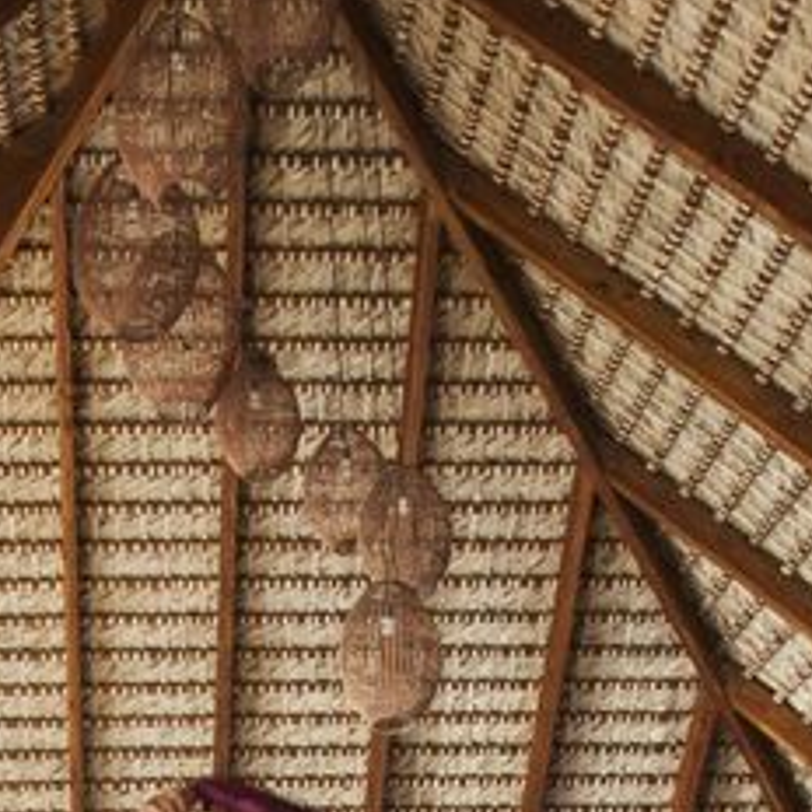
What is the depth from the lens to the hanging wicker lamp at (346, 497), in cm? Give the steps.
Edges: (362, 431), (322, 546)
Physical span across the line of sight ≈ 28.6 cm
Span in pixels = √((362 - 322)² + (546 - 431)²) = 122 px
Focal length ≈ 2270 px
Distance = focal length · physical span / span in pixels = 2270 · 28.6 / 122 = 532.1 cm
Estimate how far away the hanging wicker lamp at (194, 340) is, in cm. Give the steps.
Edges: (134, 392), (233, 292)
Physical span across the line of sight ≈ 31.1 cm
Span in pixels = √((233 - 134)² + (392 - 292)²) = 141 px
Distance = focal length · physical span / span in pixels = 2270 · 31.1 / 141 = 500.7 cm
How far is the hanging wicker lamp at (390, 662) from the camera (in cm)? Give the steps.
Edges: (390, 582), (390, 726)
Physical span across the line of sight ≈ 32.9 cm
Span in pixels = 726 - 582 = 144 px
Distance = focal length · physical span / span in pixels = 2270 · 32.9 / 144 = 518.6 cm
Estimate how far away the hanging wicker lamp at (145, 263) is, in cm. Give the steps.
Edges: (121, 165), (121, 342)
Physical span across the line of sight ≈ 38.1 cm
Span in pixels = 342 - 165 = 177 px
Distance = focal length · physical span / span in pixels = 2270 · 38.1 / 177 = 488.6 cm
